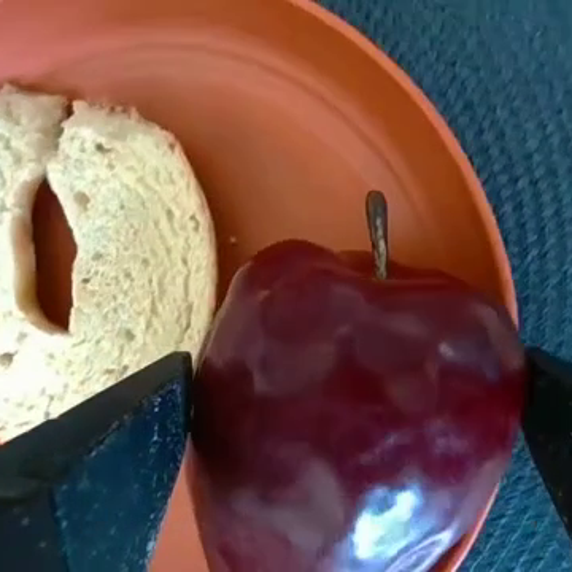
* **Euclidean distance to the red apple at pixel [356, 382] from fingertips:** 25 mm
